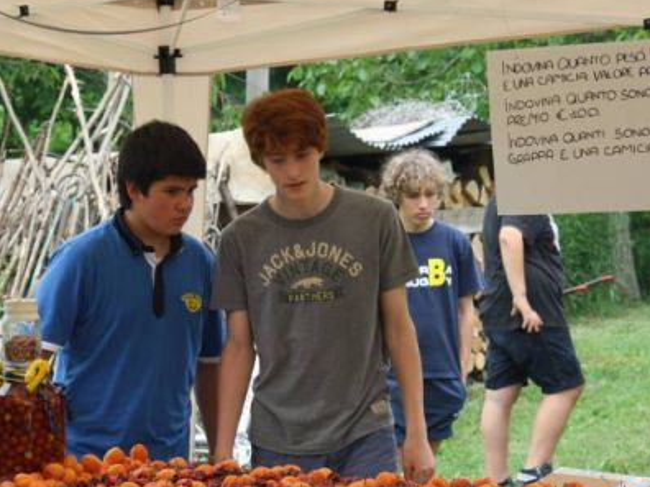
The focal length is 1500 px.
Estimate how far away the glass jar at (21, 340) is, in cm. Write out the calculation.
Edge pixels: (21, 298), (21, 375)
True span ~ 15.9 cm
Apparent span = 375 - 298 = 77 px
Depth = focal length * true span / apparent span = 1500 * 15.9 / 77 = 309.7 cm
